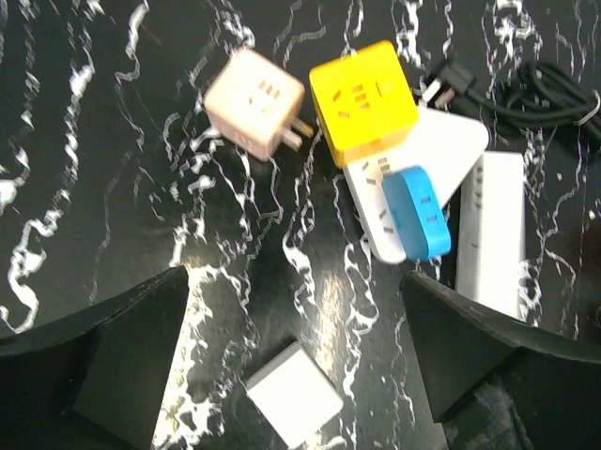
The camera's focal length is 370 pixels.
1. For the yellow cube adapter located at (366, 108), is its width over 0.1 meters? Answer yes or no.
no
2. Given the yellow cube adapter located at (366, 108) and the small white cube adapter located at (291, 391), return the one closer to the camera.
the yellow cube adapter
